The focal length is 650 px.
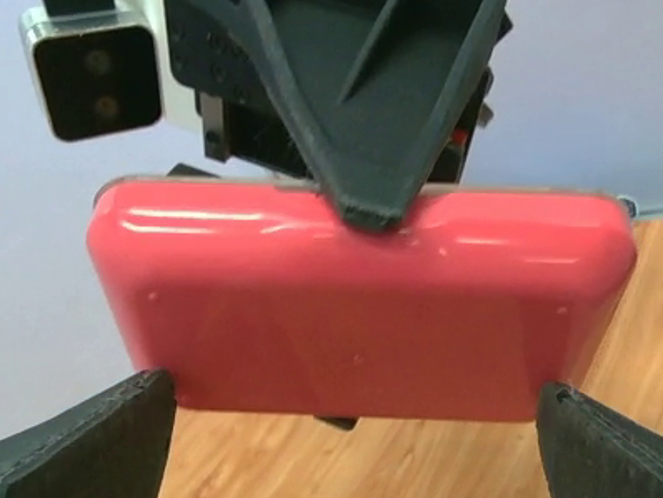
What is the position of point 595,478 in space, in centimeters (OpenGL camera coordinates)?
(4.5, -3.9, -10.6)

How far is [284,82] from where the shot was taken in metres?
0.14

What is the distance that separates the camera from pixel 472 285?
0.13m

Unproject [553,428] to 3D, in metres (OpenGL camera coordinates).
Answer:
(0.046, -0.037, -0.129)

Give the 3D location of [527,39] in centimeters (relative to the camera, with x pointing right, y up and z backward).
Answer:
(19.5, 20.7, -65.8)

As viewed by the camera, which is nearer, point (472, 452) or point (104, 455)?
point (104, 455)

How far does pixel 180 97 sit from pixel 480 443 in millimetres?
330

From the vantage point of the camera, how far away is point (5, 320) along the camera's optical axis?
64.2cm

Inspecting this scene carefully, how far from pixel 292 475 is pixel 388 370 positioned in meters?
0.42

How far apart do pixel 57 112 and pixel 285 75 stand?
0.12 m

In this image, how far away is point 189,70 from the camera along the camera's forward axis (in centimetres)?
21.6

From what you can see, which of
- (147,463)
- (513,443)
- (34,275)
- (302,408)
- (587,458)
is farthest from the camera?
(34,275)

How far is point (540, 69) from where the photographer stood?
0.67 m

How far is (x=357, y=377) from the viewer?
0.486 feet

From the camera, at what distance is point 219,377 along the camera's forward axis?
151 mm

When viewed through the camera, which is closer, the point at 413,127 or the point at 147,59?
the point at 413,127

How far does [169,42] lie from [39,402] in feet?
1.80

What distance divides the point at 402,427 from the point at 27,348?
0.39 metres

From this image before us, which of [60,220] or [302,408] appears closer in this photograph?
[302,408]

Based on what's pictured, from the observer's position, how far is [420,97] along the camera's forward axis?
14.6 cm

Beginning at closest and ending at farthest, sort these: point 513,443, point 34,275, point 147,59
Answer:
point 147,59 → point 513,443 → point 34,275

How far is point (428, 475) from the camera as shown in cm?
45.5
